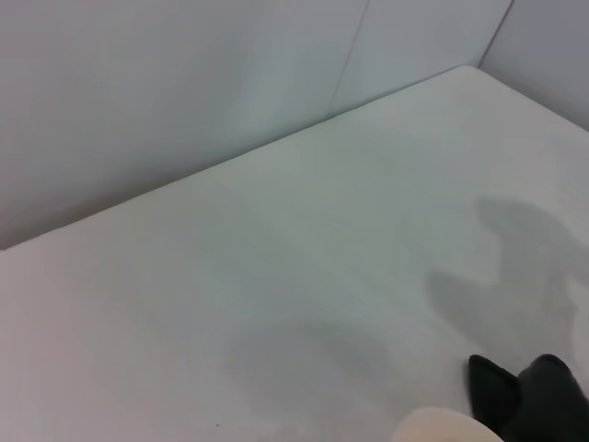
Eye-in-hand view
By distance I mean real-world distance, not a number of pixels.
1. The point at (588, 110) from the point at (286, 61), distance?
Approx. 0.517 m
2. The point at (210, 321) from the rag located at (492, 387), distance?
Approx. 0.189 m
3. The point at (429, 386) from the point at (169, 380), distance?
Approx. 0.172 m
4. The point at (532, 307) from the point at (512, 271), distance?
Approx. 0.040 m
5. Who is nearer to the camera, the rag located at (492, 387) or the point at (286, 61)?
The rag located at (492, 387)
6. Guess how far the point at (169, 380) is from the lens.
Approx. 0.328 m
